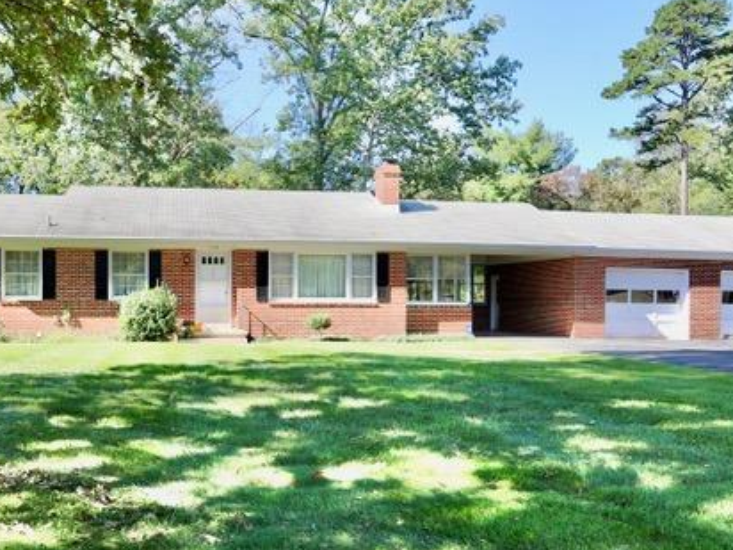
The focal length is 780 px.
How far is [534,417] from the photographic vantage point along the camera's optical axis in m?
7.52

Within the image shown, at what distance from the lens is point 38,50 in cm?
838

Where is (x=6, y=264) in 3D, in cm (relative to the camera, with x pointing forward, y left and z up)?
(1969, 947, 29)

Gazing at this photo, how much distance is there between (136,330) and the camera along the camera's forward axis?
18.0 meters

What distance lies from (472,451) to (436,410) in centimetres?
183

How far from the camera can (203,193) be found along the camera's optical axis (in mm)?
24624

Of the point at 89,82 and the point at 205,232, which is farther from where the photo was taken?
the point at 205,232

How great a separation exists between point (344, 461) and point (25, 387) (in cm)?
502

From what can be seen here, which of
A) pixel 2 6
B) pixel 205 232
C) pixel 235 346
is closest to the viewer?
pixel 2 6

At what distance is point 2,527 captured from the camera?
3.93m

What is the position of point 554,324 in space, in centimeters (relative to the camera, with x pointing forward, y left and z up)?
(2449, -570, -154)

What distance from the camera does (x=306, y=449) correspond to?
6101 mm

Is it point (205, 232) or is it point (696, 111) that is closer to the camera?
point (205, 232)

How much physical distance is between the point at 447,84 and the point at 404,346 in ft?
69.7

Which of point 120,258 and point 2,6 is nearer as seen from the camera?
point 2,6

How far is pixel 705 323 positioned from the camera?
80.8ft

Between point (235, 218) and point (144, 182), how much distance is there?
38.6 ft

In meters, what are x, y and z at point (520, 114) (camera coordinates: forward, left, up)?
(38.01, -7.19, 7.54)

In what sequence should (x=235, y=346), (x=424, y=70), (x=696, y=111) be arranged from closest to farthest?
(x=235, y=346)
(x=424, y=70)
(x=696, y=111)

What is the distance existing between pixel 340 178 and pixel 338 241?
1651cm

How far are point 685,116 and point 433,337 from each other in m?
28.3

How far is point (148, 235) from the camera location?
19.6 metres

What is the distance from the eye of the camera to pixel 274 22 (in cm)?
3467
